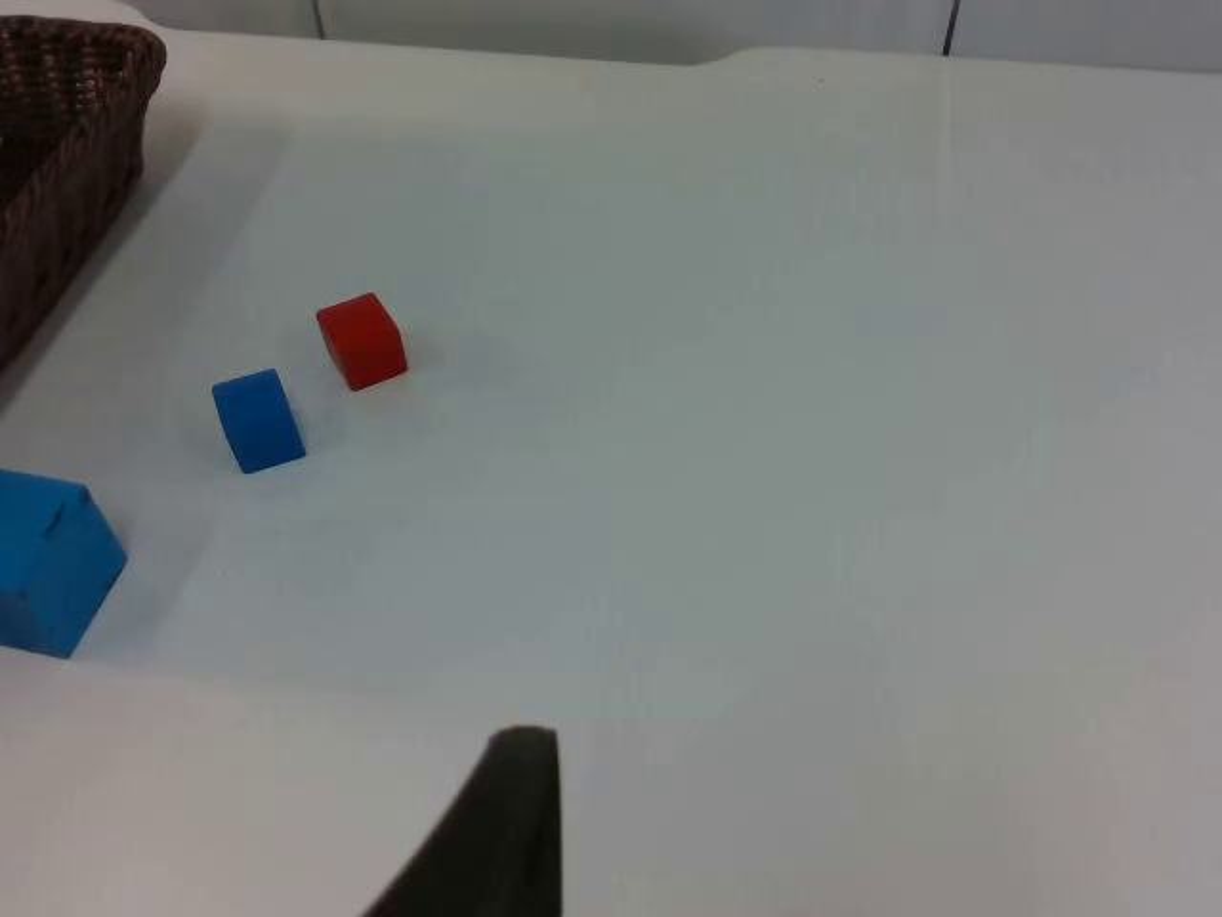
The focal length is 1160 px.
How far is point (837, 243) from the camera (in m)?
0.605
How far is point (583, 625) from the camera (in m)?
0.457
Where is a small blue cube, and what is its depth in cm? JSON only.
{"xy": [258, 419], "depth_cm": 49.5}
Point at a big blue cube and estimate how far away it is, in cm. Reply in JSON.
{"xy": [48, 558], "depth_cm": 43.1}
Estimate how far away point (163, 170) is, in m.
0.656
